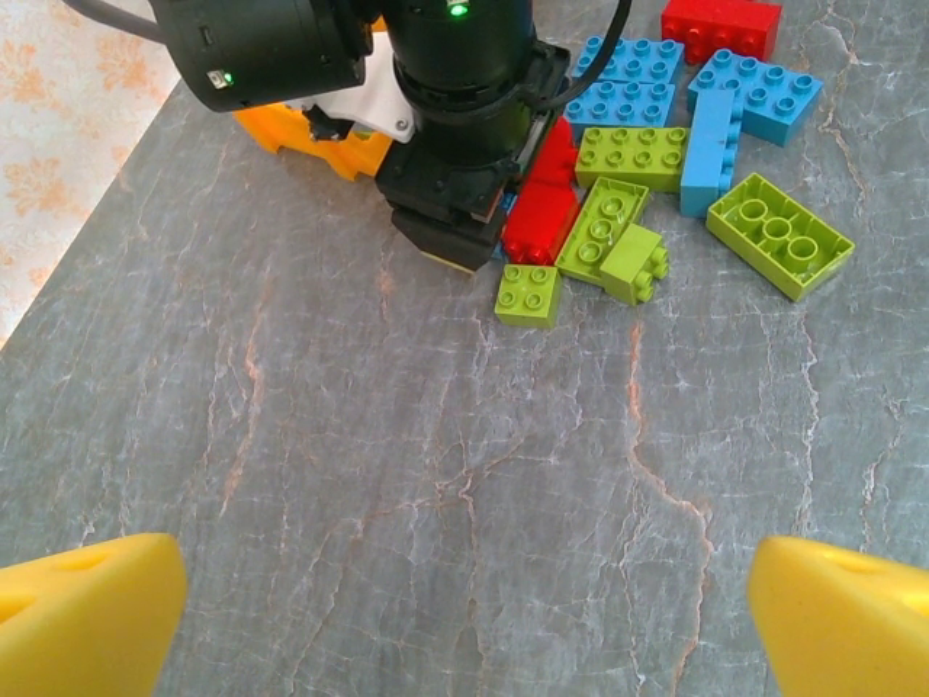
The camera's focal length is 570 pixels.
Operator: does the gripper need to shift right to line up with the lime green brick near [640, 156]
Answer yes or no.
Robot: yes
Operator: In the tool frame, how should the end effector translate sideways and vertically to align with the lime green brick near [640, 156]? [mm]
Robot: 102 millimetres to the right, 29 millimetres up
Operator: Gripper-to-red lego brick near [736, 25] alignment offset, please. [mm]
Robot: 155 millimetres to the right, 98 millimetres up
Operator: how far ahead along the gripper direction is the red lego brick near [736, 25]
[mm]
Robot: 308 millimetres
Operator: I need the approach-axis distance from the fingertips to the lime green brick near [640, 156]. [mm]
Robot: 280 millimetres
